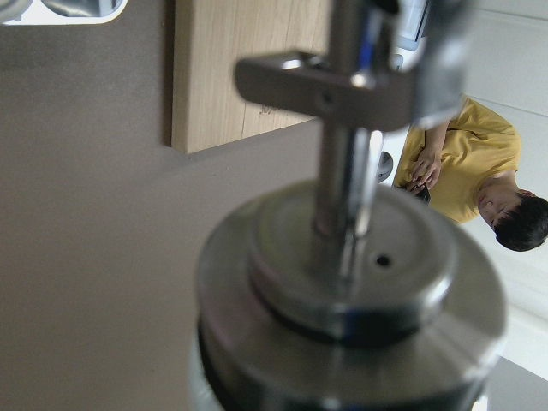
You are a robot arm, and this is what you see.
distance from the point at <409, 92> to the blurred pourer cap at pixel <352, 282> is roughly 0.05m
The point at <404, 354> appears at a camera distance of 0.11m.
Of the blurred pourer cap at pixel <352, 282> and the point at <41, 354>, the one farther from the camera is the point at <41, 354>.
Of the point at <508, 58> and the point at <409, 92>, the camera is farther from the point at <508, 58>.
Along the camera's viewing axis, the point at <483, 107> is 1.49m out.
In camera coordinates, the point at <372, 84> has a depth of 0.10m.
Seen from the camera, the point at <276, 70> lies at a depth of 0.11m.
